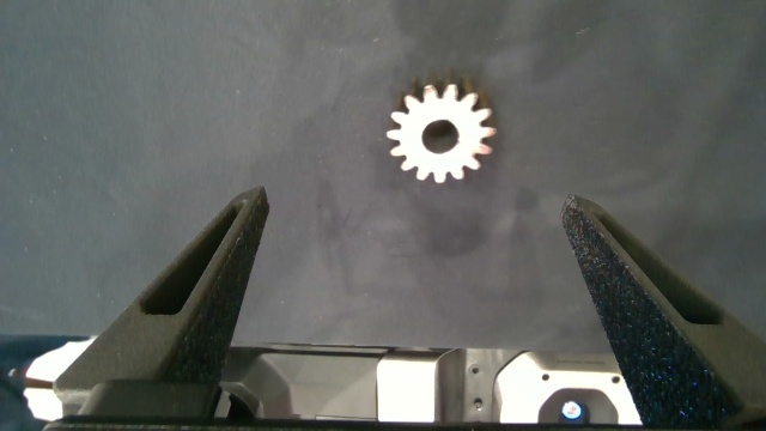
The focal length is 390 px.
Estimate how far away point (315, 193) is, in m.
0.207
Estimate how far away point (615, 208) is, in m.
0.196
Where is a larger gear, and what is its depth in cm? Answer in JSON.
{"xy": [443, 108], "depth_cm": 14.9}
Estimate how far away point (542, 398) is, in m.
0.361
